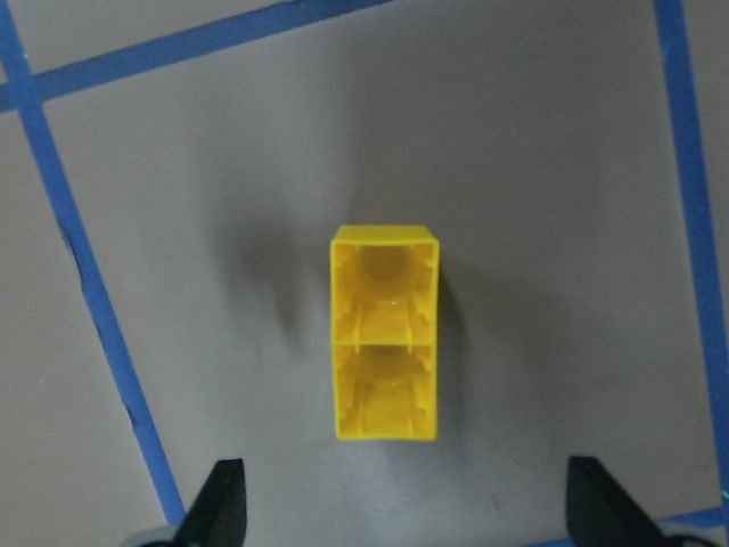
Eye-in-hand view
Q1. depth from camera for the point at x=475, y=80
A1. Around 19.6 cm.

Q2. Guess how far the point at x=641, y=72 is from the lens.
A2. Around 19.3 cm.

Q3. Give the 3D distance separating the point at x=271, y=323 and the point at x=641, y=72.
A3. Around 17.1 cm.

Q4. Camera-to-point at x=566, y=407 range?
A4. Around 22.2 cm.

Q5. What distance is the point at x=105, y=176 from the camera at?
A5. Around 20.7 cm.

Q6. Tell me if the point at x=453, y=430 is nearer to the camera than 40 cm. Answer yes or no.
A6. Yes.

